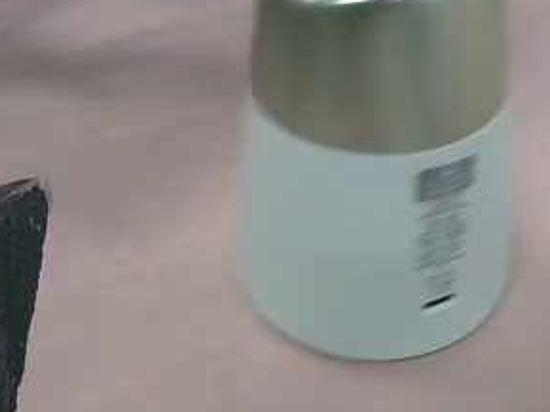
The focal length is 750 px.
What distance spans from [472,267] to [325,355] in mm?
44

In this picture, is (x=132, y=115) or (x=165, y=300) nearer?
(x=165, y=300)

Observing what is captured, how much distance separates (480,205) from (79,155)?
140mm

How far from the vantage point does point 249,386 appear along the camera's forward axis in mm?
195

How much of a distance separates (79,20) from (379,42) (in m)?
0.206

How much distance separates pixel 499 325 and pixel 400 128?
70mm

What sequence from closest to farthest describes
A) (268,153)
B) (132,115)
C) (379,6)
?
(379,6), (268,153), (132,115)

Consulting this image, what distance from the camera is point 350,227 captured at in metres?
0.177

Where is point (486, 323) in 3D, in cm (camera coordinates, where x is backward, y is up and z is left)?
(-20.4, -3.1, -5.5)

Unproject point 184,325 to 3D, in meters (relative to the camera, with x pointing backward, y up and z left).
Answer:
(-0.208, -0.032, 0.025)

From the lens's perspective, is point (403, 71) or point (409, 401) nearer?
point (403, 71)

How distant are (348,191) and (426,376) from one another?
0.055m

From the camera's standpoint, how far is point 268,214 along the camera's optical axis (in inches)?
7.45

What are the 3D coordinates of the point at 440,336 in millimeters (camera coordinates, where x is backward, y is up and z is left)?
(-195, -33, -41)

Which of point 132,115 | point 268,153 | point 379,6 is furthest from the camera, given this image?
point 132,115

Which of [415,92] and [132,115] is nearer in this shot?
[415,92]

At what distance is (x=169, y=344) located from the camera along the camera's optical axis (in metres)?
0.204

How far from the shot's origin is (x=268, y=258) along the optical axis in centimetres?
19.6

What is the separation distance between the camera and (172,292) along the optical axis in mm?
216

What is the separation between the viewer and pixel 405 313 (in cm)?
18.9

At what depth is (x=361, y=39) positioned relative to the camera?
0.151 metres

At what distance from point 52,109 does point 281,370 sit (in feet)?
0.457

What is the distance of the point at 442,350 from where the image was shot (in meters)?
0.199
